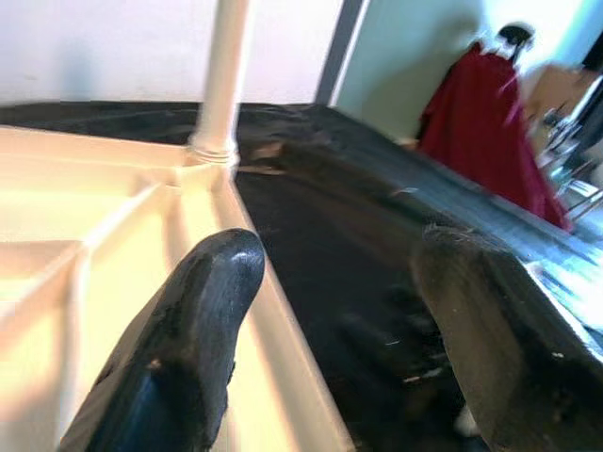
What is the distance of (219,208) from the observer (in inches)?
13.28

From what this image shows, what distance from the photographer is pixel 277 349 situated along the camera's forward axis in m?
0.224

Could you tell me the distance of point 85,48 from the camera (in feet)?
1.549

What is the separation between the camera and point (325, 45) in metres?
0.784

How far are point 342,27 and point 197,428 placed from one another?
0.856 metres

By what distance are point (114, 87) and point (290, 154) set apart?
259 mm

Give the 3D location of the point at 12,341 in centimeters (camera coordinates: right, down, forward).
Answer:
(-14.0, 5.4, 18.1)

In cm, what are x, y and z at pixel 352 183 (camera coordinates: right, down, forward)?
(6.7, -6.2, 54.1)

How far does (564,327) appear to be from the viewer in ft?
0.201

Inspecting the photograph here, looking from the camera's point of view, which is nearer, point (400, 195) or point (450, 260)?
point (450, 260)

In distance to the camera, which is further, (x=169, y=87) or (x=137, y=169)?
(x=169, y=87)

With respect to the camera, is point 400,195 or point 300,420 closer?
point 300,420

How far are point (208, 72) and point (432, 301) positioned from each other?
34.9cm

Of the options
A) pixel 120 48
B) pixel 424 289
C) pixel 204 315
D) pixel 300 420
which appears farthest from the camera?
pixel 120 48

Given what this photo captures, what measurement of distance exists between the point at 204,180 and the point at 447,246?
294mm

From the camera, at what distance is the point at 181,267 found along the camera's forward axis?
75mm

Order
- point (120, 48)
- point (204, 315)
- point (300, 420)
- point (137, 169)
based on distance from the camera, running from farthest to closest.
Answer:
1. point (120, 48)
2. point (137, 169)
3. point (300, 420)
4. point (204, 315)

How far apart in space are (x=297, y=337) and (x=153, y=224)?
13.8 cm

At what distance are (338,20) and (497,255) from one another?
0.817m

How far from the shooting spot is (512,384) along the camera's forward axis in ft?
0.208

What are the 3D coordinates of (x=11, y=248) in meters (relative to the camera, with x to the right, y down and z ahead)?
(-0.167, 0.012, 0.215)

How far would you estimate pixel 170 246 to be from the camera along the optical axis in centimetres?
27.3

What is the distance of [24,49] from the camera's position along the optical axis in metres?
0.431
